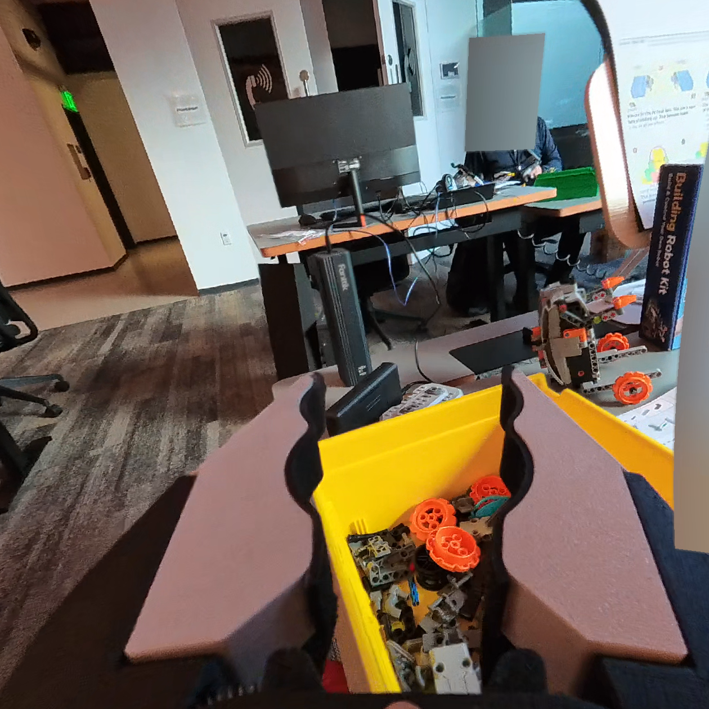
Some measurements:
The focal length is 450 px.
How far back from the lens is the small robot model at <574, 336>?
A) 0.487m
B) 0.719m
A
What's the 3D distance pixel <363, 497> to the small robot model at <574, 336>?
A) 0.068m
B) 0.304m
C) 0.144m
B
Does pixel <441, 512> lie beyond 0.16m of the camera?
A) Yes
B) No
A
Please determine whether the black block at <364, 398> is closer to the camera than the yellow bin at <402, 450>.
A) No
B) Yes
A
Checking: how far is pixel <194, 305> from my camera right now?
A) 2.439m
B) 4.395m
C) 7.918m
B
